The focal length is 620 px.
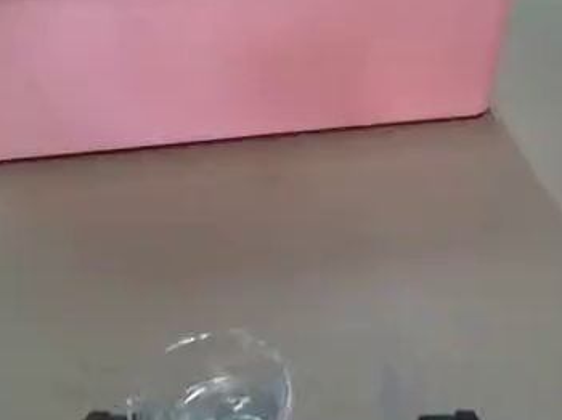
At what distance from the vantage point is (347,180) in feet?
0.989

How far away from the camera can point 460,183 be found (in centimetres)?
29.0

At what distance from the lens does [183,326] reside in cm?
23.4

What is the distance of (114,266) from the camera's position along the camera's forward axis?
0.876 ft

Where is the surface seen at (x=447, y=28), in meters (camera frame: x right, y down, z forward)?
(0.082, -0.090, 0.303)

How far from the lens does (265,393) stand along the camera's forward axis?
0.668 feet

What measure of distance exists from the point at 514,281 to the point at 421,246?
0.041m

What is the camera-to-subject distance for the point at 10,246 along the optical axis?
287mm

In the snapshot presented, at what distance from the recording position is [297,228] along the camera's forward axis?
27.6 centimetres

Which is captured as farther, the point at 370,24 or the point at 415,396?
the point at 370,24

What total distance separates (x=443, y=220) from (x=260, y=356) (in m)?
0.105

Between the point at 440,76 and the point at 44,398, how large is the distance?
0.237 metres

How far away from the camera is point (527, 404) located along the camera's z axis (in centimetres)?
18.8

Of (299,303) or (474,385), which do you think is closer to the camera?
(474,385)

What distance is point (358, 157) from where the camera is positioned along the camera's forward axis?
317 millimetres

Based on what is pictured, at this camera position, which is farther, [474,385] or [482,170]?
[482,170]

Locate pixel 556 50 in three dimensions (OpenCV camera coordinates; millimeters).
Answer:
(183, -106, 403)

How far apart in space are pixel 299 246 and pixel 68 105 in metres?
0.148

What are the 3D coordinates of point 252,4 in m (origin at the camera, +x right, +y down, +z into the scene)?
(-0.013, -0.096, 0.294)

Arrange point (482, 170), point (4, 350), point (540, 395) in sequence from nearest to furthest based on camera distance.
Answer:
point (540, 395), point (4, 350), point (482, 170)

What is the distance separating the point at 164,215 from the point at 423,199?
12.0cm

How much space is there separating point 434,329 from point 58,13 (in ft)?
0.718

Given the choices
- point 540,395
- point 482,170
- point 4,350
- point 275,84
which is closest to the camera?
point 540,395
